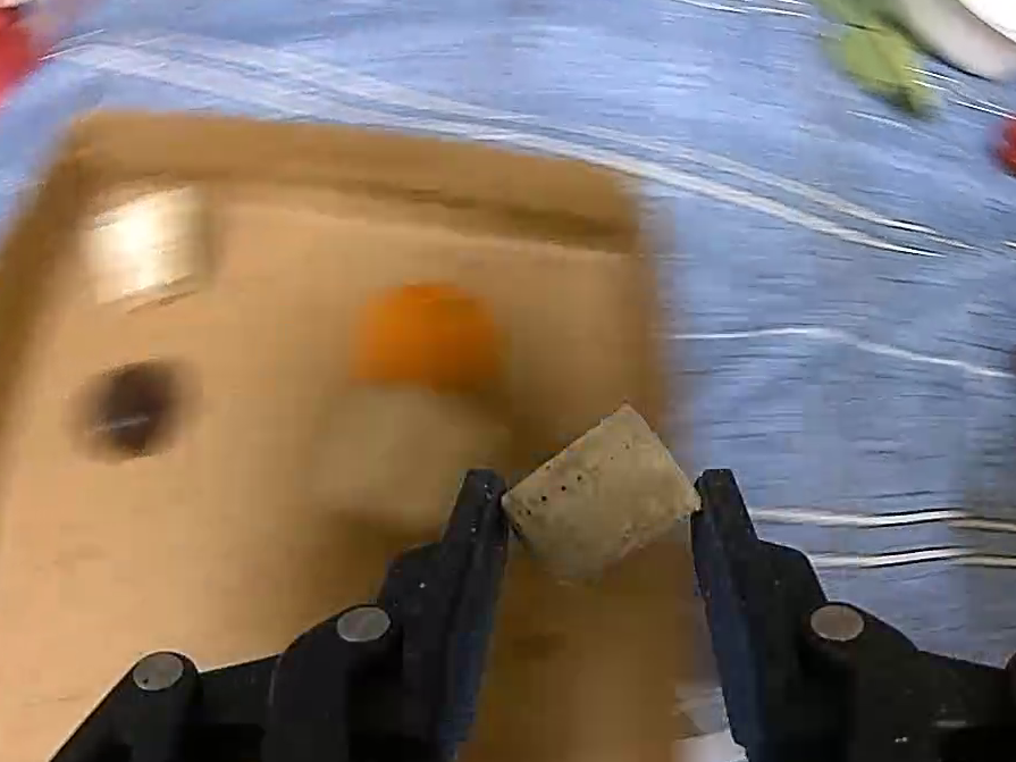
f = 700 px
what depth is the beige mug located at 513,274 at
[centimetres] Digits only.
not in this picture

Find a beige cut chunk. Give the pixel, then the depth in centimetres.
604,509, 11.0 centimetres

Find a dark date and give the pixel.
129,407

Can you see a pale chunk? Reply YES or NO.
YES

Give me the range from the camera to the cardboard box located at 36,452. [centimetres] Digits only.
15.7

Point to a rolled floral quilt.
can't see any rolled floral quilt

